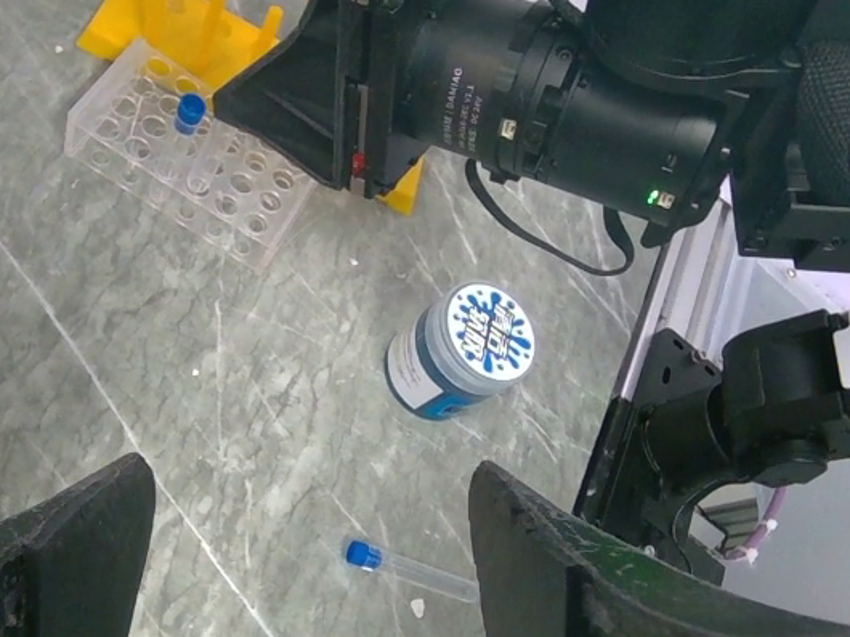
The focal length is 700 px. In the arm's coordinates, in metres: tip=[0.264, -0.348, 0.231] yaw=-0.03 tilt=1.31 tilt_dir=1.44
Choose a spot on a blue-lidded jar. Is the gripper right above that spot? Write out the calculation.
Blue-lidded jar: at (461, 357)
Where the gripper would land: (149, 588)
Gap right in the picture ≈ 0.138 m
Gap up in the picture ≈ 0.121 m
Picture right, in the arm's axes = (cos(yaw), sin(yaw)) = (cos(-0.03), sin(-0.03)) = (1.000, -0.030)
Picture up, in the arm's axes = (-sin(yaw), cos(yaw)) = (0.030, 1.000)
Move = gap right · picture right + gap up · picture up = 0.138 · (1.000, -0.030) + 0.121 · (0.030, 1.000) = (0.142, 0.117) m
New position = tip + move = (0.264, -0.348) + (0.142, 0.117) = (0.406, -0.231) m
Distance to move = √(0.142² + 0.117²) = 0.184 m
Lined up (within 0.02 m)? 0.184 ≥ 0.02, so no
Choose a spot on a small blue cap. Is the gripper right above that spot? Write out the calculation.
Small blue cap: at (361, 554)
Where the gripper would land: (149, 588)
Gap right in the picture ≈ 0.109 m
Gap up in the picture ≈ 0.024 m
Picture right, in the arm's axes = (cos(yaw), sin(yaw)) = (cos(-0.03), sin(-0.03)) = (1.000, -0.030)
Picture up, in the arm's axes = (-sin(yaw), cos(yaw)) = (0.030, 1.000)
Move = gap right · picture right + gap up · picture up = 0.109 · (1.000, -0.030) + 0.024 · (0.030, 1.000) = (0.110, 0.021) m
New position = tip + move = (0.264, -0.348) + (0.110, 0.021) = (0.374, -0.327) m
Distance to move = √(0.110² + 0.021²) = 0.112 m
Lined up (within 0.02 m)? 0.112 ≥ 0.02, so no
